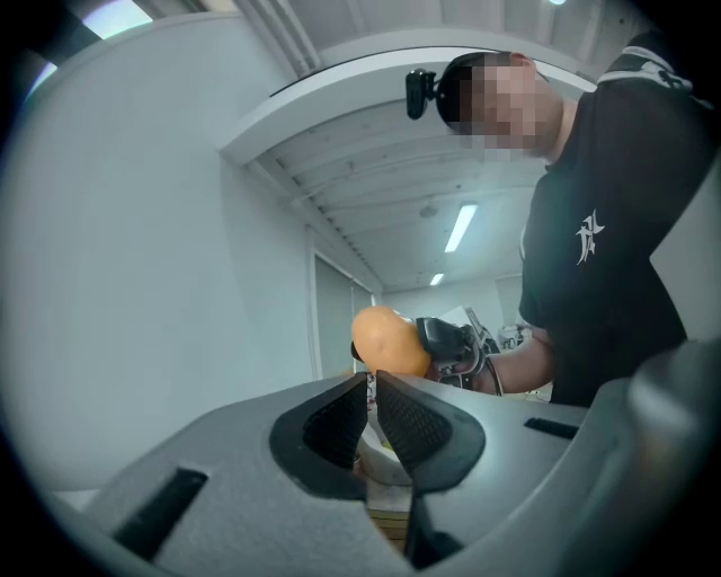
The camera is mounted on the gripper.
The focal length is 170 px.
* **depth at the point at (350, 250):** 300cm
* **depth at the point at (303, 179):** 156cm
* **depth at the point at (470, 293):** 454cm
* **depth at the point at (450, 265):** 402cm
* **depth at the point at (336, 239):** 248cm
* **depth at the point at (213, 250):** 81cm
